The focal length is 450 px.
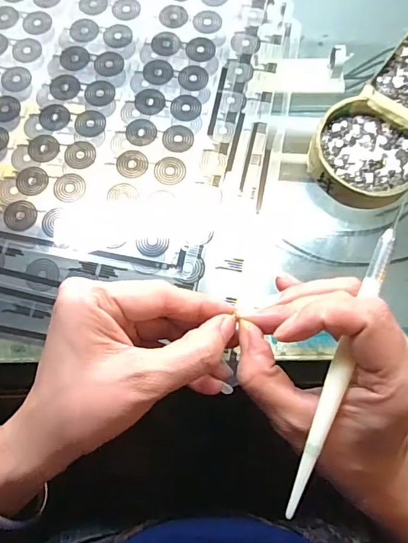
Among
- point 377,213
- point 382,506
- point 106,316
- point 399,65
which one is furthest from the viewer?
point 377,213

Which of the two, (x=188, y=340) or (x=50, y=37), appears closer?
(x=188, y=340)

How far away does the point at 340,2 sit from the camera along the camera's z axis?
665mm

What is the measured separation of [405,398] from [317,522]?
1.104ft

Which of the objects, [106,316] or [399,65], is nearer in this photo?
[106,316]

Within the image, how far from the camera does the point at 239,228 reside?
0.343m

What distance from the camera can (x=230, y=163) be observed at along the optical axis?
1.182 ft

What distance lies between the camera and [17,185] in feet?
1.150

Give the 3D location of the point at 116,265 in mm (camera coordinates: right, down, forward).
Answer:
(-64, -4, 331)

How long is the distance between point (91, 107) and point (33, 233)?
0.388ft

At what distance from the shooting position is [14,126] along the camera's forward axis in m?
0.369

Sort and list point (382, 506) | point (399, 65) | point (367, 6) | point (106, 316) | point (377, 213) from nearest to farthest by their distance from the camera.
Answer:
point (106, 316), point (382, 506), point (399, 65), point (377, 213), point (367, 6)

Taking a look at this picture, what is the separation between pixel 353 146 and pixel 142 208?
16.8 centimetres

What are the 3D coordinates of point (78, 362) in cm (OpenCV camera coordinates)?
(-5.6, 4.1, 19.9)

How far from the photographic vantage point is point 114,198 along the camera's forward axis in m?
0.347

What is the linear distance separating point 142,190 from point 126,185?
0.013 m

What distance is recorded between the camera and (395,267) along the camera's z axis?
20.68 inches

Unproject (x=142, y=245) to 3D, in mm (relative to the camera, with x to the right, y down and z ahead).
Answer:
(-45, -19, 335)

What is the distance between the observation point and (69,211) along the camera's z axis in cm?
34.2

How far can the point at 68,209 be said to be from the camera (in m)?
0.343

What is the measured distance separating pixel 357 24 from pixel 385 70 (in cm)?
32.1
